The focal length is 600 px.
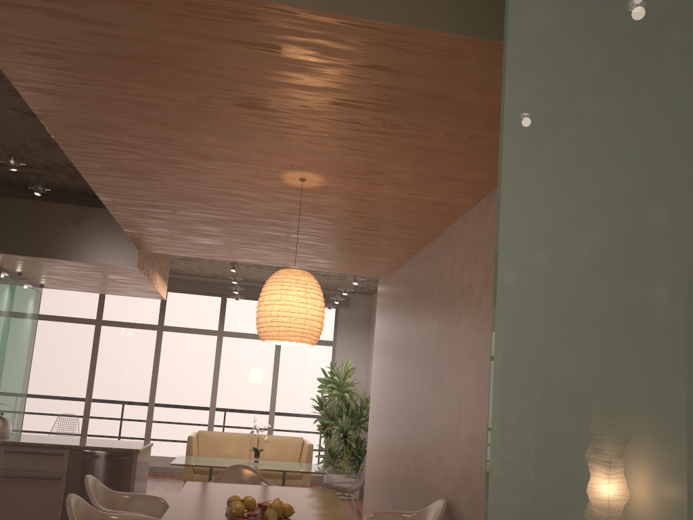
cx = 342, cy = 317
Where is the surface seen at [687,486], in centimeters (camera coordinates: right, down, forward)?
(55, 27, 95)

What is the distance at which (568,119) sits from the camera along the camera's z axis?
1.00 meters

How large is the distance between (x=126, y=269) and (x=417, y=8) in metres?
4.77

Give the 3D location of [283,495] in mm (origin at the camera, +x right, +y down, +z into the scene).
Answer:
(-384, 1153, 3888)

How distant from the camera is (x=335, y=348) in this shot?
1072cm

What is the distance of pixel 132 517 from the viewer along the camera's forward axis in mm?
3396

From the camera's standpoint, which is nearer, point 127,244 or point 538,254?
point 538,254

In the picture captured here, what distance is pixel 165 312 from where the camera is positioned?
10.3 metres

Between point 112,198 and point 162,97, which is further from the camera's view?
point 112,198

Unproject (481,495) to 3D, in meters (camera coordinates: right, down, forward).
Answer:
(0.79, 1.01, 3.40)

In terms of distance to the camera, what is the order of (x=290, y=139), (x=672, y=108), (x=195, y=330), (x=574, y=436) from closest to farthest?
1. (x=574, y=436)
2. (x=672, y=108)
3. (x=290, y=139)
4. (x=195, y=330)

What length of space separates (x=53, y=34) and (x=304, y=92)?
1029mm

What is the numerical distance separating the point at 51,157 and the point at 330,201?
287cm

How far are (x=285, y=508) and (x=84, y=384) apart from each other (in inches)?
312

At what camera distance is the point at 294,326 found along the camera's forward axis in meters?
3.41

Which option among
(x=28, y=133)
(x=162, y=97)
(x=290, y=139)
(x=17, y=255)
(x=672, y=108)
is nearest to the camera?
(x=672, y=108)

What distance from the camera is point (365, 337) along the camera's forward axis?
10845 mm

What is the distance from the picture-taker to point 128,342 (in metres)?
10.2

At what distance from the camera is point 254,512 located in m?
3.06

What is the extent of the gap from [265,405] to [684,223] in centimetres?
974

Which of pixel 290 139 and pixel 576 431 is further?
pixel 290 139

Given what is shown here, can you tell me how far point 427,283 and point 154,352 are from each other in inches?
263

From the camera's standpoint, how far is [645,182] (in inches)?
39.7
